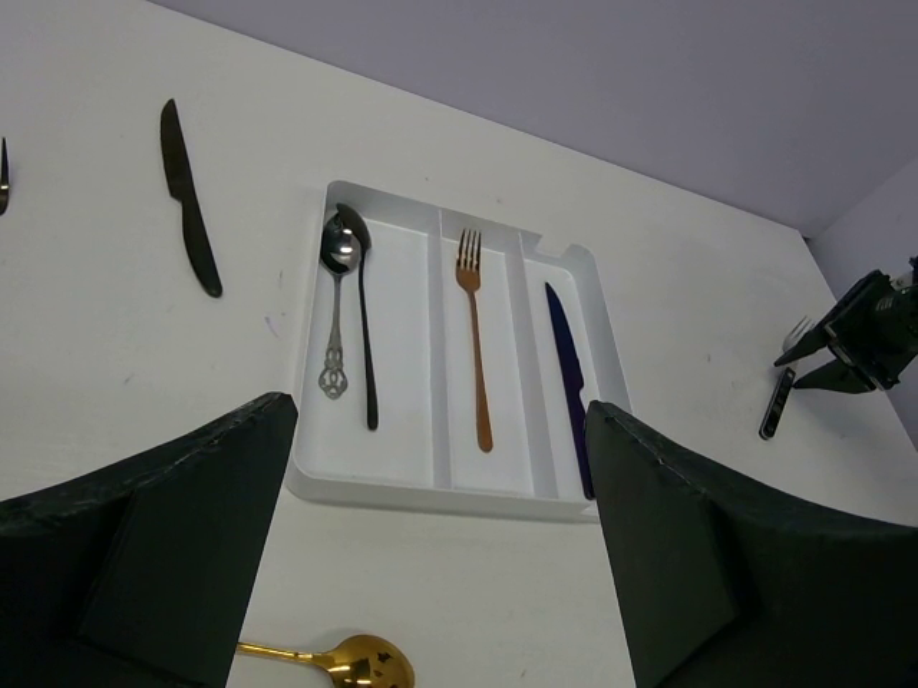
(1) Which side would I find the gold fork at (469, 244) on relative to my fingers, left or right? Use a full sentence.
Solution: Aligning the TCP with the gold fork at (469, 244) requires a shift to the right.
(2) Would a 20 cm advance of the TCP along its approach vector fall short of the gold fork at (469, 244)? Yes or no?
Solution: Yes
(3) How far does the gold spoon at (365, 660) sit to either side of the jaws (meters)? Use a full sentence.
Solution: The left-right offset of the gold spoon at (365, 660) with respect to the end effector is 0.045 m left.
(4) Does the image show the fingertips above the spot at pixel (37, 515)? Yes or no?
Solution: Yes.
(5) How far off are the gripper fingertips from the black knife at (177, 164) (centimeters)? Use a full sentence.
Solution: The distance from the fingertips to the black knife at (177, 164) is 41.2 cm.
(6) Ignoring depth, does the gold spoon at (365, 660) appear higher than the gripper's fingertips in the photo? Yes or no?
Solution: No.
